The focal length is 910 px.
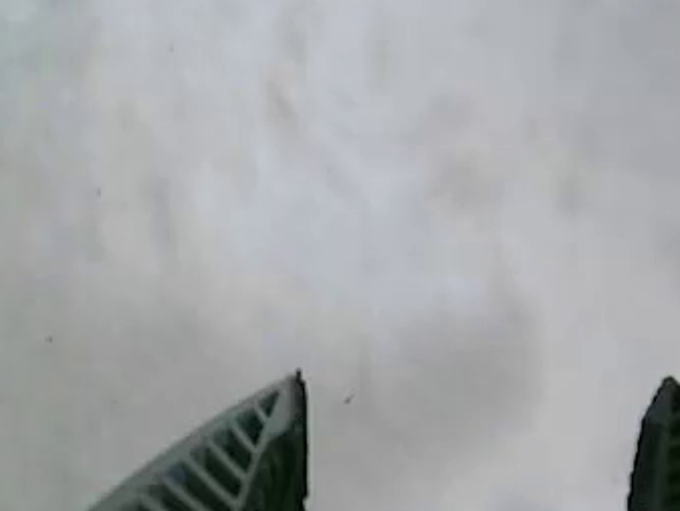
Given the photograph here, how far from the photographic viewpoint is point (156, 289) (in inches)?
6.76

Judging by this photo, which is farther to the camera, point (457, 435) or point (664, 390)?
point (457, 435)

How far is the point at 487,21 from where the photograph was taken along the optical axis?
6.37 inches

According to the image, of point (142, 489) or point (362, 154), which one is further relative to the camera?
point (362, 154)

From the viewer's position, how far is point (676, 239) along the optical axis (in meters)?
0.151

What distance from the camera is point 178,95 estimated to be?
174 millimetres

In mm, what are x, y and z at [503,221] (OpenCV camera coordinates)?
(28, -6, 158)

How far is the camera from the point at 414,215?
0.530 ft

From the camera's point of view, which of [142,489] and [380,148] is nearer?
[142,489]

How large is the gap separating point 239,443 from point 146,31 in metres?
0.097

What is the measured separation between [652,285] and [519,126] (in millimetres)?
35

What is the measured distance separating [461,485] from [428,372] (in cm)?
2.0

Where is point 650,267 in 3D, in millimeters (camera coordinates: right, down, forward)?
(52, 2, 151)

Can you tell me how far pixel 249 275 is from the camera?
6.60 inches

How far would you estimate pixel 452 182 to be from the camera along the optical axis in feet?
0.526

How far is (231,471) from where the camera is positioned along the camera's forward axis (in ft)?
0.352

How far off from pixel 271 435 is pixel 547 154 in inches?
2.91

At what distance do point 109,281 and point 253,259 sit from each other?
2.9 cm

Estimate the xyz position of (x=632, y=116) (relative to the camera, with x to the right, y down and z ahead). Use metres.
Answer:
(0.050, -0.024, 0.154)

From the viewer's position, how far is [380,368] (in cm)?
16.0

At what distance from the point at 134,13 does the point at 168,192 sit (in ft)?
0.120
